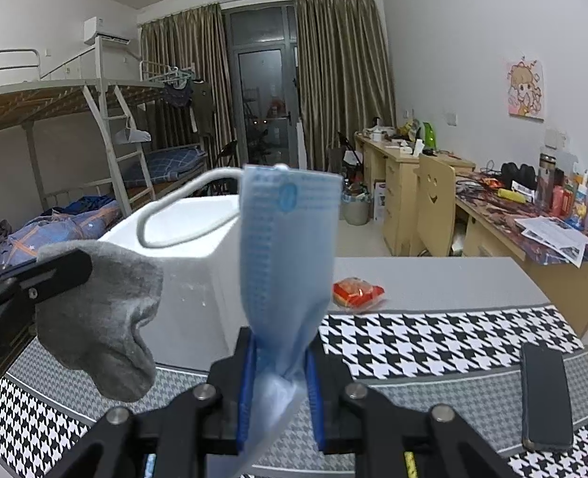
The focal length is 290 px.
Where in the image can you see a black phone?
(545,403)

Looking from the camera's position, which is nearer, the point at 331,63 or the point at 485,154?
the point at 485,154

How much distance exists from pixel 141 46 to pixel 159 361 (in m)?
4.54

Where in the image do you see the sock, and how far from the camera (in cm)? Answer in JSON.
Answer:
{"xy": [107, 317], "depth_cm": 13.2}

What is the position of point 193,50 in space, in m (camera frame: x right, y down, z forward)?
(-1.294, -2.568, 3.124)

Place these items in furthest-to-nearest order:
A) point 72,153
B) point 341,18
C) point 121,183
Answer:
point 341,18
point 72,153
point 121,183

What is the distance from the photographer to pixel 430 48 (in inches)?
76.41

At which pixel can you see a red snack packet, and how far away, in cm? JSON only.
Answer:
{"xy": [357, 293], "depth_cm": 40.6}

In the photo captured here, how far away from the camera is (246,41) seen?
10.678 ft

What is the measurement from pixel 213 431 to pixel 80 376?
0.38 meters

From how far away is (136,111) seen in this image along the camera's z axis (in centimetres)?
332.3

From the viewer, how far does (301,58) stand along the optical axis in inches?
125.80

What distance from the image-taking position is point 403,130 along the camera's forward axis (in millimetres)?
2626

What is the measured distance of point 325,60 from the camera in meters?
3.18

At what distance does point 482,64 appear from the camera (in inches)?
49.71

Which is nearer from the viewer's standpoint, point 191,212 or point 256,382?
point 256,382

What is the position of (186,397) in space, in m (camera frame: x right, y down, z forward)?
(-0.030, 0.045, 0.069)

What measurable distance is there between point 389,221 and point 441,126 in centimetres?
99.3

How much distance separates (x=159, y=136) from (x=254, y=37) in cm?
192.9

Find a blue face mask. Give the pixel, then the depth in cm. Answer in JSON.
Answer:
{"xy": [285, 251], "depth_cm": 8.6}

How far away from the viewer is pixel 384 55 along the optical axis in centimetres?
307.1
